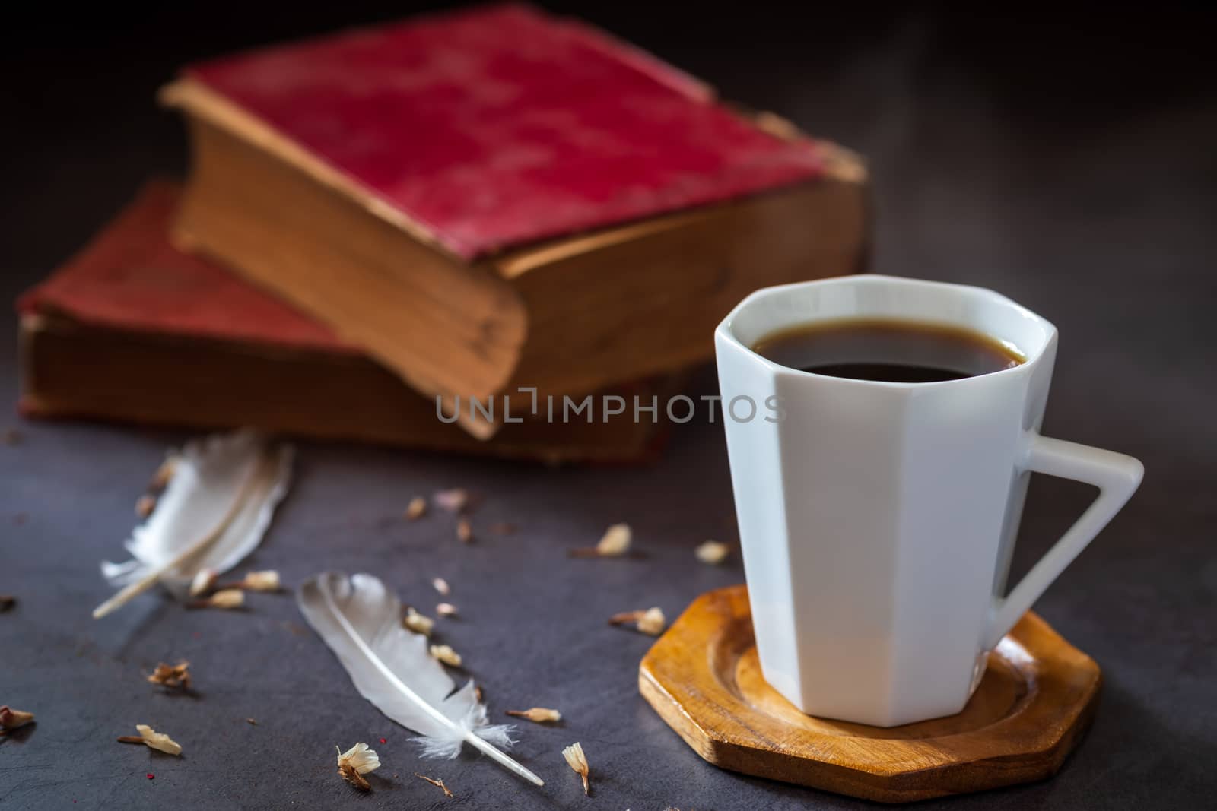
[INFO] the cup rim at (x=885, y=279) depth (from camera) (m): 0.47
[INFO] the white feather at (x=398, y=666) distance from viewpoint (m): 0.50
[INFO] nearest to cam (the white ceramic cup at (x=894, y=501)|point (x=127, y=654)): white ceramic cup at (x=894, y=501)
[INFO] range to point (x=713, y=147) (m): 0.65
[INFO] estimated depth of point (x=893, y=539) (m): 0.44
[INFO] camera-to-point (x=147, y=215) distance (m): 0.73
